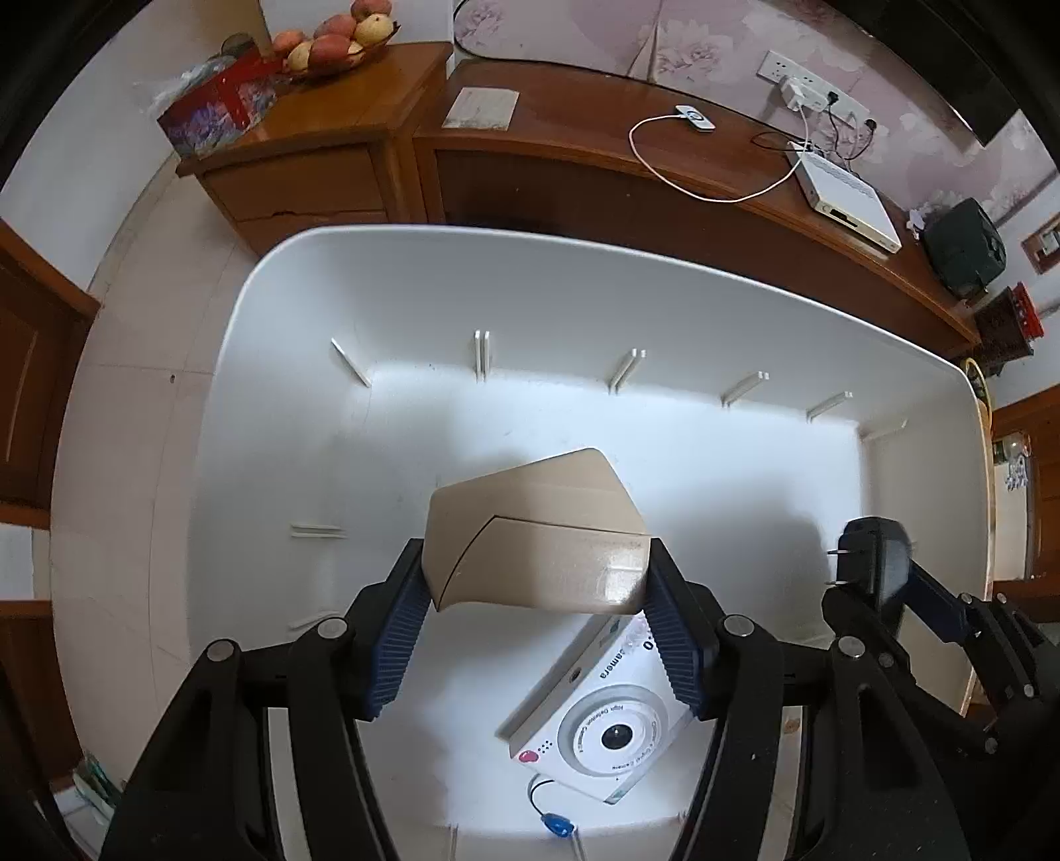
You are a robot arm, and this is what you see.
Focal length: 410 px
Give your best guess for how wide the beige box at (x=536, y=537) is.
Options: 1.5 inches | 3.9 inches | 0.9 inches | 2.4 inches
1.5 inches
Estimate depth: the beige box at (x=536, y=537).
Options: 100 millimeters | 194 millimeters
100 millimeters
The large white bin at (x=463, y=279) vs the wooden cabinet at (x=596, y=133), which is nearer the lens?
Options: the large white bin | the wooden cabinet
the large white bin
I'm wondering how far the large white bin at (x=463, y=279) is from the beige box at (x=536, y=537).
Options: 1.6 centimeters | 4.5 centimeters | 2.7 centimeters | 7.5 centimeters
7.5 centimeters
